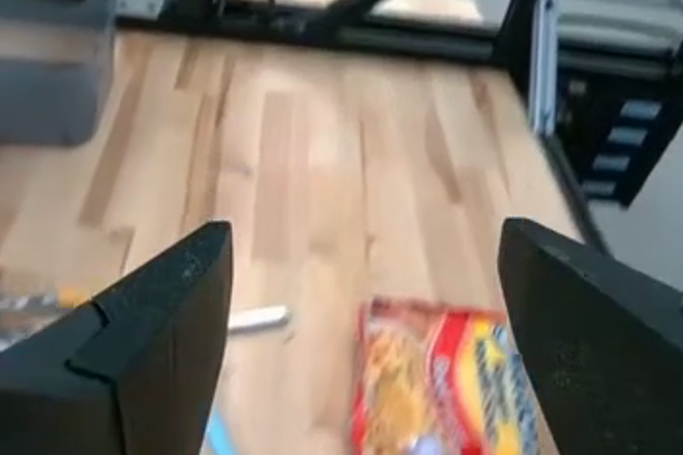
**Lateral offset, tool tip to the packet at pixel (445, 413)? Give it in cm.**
Right by 6.4cm

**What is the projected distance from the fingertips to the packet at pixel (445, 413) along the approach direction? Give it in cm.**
17.6cm

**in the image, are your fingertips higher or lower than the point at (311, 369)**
Higher

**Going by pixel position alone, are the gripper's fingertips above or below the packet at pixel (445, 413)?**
Above

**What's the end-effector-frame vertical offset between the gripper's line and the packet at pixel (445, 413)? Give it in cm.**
Down by 20.7cm

